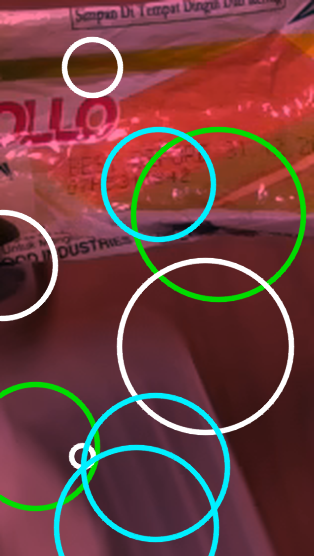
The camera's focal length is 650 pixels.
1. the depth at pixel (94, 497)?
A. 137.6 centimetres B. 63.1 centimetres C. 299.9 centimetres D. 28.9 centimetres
D
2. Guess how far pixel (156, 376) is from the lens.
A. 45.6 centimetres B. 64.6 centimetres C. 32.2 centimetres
C
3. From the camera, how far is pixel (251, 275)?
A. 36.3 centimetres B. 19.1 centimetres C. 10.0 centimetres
A
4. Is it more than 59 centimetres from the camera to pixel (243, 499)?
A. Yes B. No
B
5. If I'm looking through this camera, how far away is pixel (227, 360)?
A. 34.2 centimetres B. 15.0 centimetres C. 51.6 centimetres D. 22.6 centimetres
A
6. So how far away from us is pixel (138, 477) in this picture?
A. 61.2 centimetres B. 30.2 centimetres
B
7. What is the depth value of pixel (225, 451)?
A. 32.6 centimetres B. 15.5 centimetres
A
